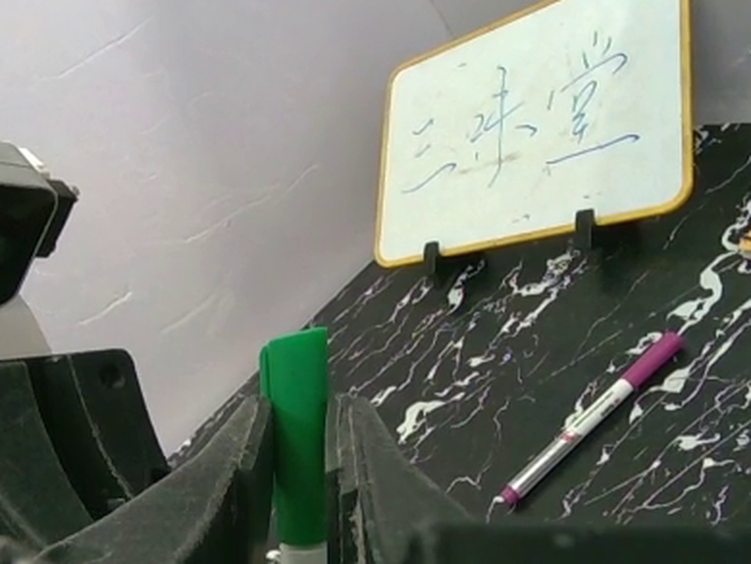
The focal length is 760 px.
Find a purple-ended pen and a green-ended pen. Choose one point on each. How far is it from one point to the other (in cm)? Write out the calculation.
Purple-ended pen: pixel (661, 351), depth ≈ 44.5 cm
Green-ended pen: pixel (293, 360), depth ≈ 14.3 cm
Offset across the image ≈ 19.7 cm
Depth offset = 44.5 - 14.3 = 30.2 cm
Total distance = sqrt(offset across the image^2 + depth offset^2) = sqrt(19.7^2 + 30.2^2) = 36.1 cm
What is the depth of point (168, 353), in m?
0.764
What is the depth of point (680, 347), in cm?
44.7
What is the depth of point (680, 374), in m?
0.435
